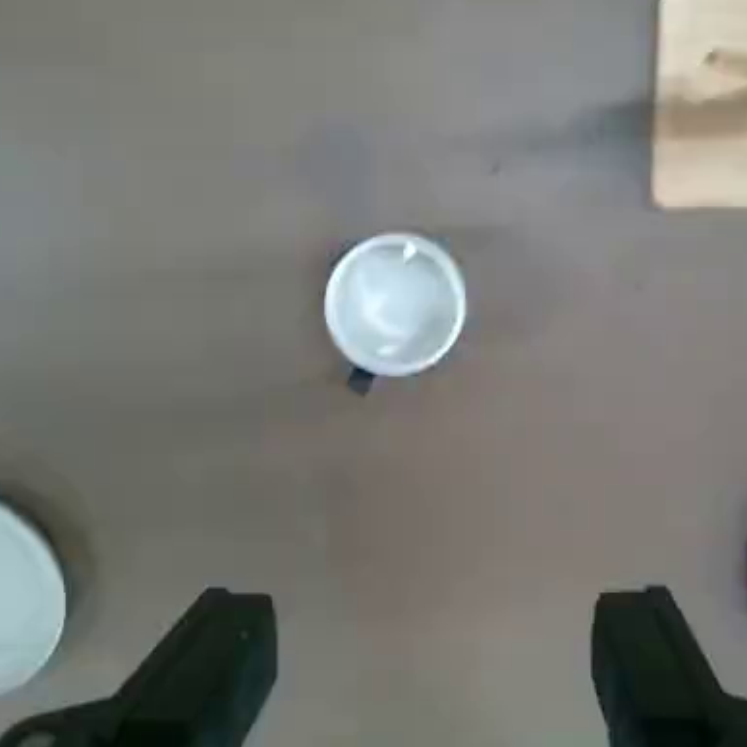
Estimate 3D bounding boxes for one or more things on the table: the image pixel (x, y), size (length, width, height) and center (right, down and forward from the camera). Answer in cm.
white mug: [396, 304], [10.5, 10.0, 7.7], [2.0, -5.1, 56.7] cm

